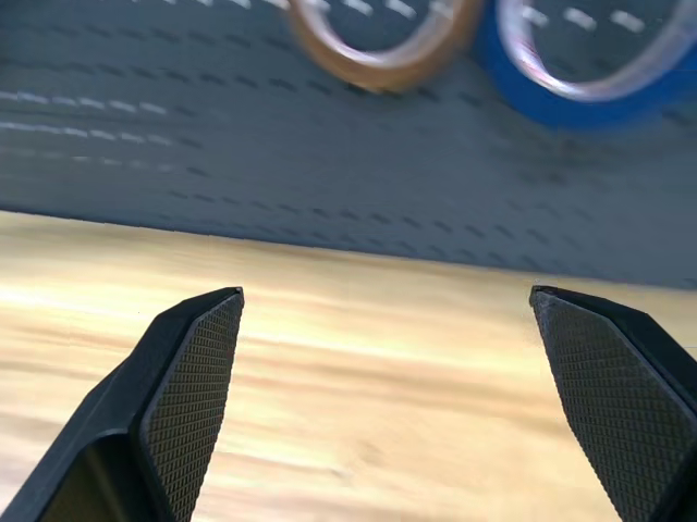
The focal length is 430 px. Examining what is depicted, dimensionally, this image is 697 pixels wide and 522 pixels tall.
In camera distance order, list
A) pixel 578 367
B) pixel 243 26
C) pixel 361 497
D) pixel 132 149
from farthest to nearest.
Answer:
pixel 132 149 > pixel 243 26 > pixel 361 497 > pixel 578 367

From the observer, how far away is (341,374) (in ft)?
0.860

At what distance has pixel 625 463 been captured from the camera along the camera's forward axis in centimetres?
7.0

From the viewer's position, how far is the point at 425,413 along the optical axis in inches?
9.70

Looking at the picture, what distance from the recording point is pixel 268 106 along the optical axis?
0.914 feet

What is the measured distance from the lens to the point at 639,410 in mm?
67

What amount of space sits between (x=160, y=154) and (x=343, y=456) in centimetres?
24.4

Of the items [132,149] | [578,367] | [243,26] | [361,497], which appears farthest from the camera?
[132,149]

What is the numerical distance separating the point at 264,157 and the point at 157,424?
26.5 centimetres

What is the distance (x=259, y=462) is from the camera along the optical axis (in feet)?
0.716

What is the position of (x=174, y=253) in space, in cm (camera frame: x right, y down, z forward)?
(-13.5, -0.5, 34.1)

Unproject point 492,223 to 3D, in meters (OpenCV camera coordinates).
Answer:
(0.110, -0.028, 0.319)

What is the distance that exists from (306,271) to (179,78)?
15.9cm

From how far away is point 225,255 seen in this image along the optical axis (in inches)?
13.50

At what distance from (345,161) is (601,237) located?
197 millimetres

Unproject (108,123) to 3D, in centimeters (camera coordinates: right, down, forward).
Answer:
(-16.9, -9.8, 30.5)

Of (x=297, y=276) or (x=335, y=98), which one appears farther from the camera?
(x=297, y=276)

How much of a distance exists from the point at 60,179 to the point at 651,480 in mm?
409

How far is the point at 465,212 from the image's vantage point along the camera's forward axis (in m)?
0.316

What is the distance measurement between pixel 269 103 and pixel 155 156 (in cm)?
10.4

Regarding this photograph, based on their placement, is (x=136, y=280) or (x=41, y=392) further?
(x=136, y=280)

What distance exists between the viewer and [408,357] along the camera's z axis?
0.276 m

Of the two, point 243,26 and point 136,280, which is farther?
point 136,280
